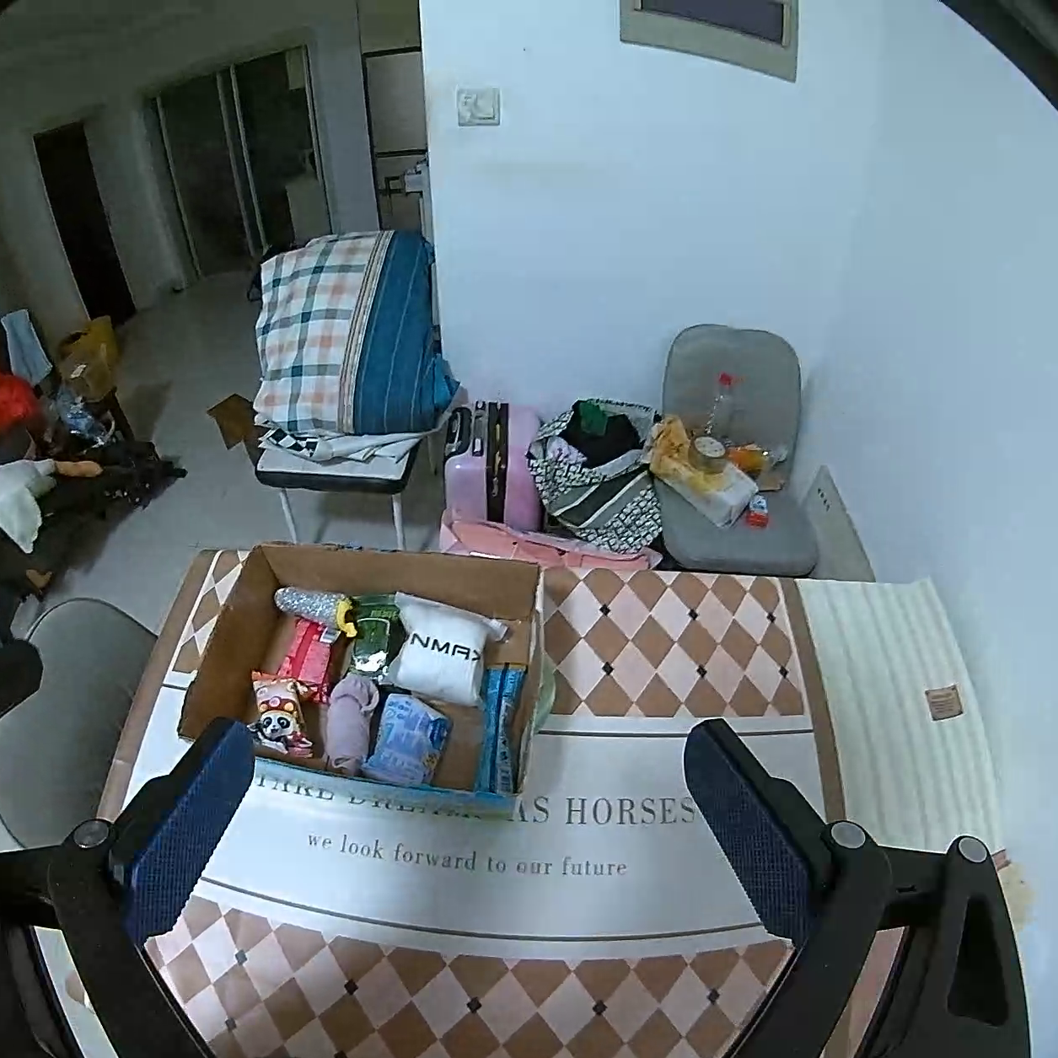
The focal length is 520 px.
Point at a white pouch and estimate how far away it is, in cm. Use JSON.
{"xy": [447, 650], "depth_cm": 51.5}
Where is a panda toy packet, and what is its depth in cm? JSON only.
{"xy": [278, 709], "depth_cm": 49.0}
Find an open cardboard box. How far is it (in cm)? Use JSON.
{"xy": [236, 616], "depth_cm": 52.3}
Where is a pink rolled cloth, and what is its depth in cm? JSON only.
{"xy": [350, 717], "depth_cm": 49.3}
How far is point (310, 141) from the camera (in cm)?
268.1
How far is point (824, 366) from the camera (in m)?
0.961
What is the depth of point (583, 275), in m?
0.999
